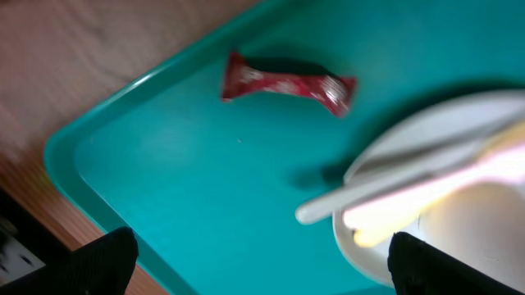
Operator question: how far should I jog the arm left/right and up/down to center on the red wrapper at <326, 88> (inches)?
1.6 right, then 1.3 up
what depth is the red wrapper at <326, 88> at
In inches, please. Number only.
6.4
